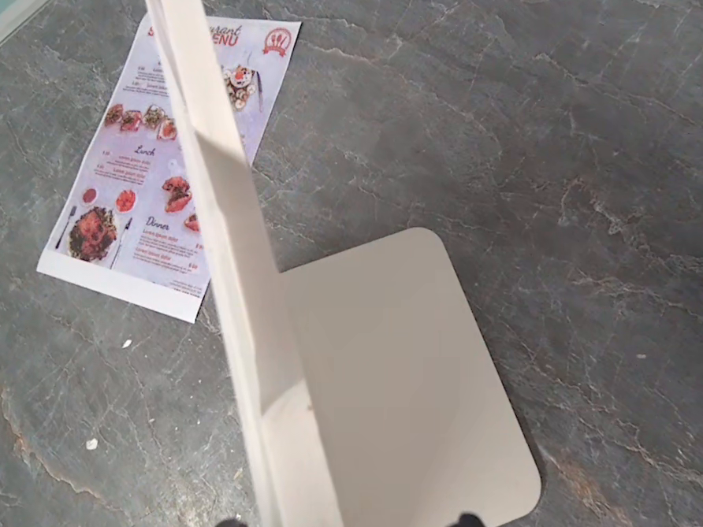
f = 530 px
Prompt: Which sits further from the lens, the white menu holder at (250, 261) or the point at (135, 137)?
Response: The point at (135, 137) lies farther out.

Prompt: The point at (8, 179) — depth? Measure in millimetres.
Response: Approximately 412mm.

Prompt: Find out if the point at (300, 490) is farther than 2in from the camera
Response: Yes

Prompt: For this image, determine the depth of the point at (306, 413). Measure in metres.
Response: Approximately 0.082m.

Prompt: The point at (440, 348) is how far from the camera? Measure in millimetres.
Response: That's 287mm.

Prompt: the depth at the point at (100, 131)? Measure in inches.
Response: Estimated at 15.8in.

